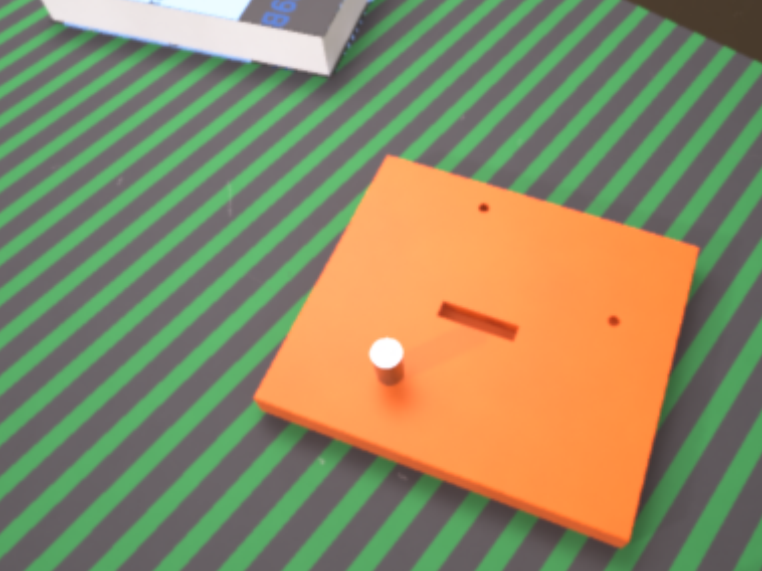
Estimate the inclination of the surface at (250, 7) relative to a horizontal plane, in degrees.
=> Around 0°.
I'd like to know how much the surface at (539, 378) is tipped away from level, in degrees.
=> Around 0°.
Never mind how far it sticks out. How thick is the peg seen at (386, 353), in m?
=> Around 0.011 m.
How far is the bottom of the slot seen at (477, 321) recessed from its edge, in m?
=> Around 0.007 m.
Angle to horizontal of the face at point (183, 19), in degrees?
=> Around 88°.
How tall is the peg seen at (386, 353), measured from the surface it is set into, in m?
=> Around 0.018 m.
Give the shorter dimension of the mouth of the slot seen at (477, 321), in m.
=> Around 0.008 m.
